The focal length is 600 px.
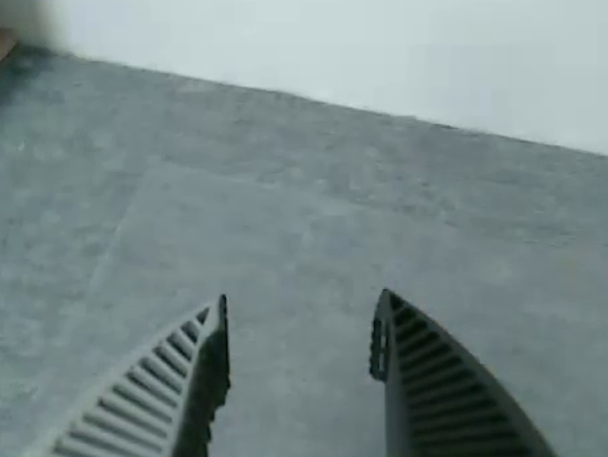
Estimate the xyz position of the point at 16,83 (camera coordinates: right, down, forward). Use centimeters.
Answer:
(-23.1, -11.7, 47.3)

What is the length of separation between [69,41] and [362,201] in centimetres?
28.3

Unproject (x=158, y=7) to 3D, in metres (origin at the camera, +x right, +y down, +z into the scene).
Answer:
(-0.112, -0.171, 0.458)

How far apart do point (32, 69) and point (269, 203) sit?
9.35 inches

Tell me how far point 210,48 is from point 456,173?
21.7 cm

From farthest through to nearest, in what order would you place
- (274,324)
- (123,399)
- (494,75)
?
(494,75) > (274,324) > (123,399)

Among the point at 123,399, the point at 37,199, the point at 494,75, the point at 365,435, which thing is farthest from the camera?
the point at 494,75

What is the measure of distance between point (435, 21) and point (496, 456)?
39.1cm

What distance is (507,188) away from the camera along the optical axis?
45.2cm

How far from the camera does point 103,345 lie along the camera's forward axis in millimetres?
342

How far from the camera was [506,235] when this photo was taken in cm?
42.5

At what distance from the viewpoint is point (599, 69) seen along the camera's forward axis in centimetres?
43.4

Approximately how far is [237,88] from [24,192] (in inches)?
7.36

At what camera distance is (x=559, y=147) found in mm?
485

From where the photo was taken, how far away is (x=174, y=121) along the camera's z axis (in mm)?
463

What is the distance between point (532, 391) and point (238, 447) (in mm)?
171

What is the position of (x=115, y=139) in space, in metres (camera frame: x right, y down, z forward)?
(-0.142, -0.067, 0.445)

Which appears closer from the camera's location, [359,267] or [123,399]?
[123,399]

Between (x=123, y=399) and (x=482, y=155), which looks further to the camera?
(x=482, y=155)

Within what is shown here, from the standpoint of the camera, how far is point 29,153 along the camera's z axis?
1.402 ft

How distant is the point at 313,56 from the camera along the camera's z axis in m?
0.467

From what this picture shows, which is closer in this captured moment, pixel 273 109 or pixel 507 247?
pixel 507 247

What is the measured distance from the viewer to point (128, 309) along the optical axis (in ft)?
1.176
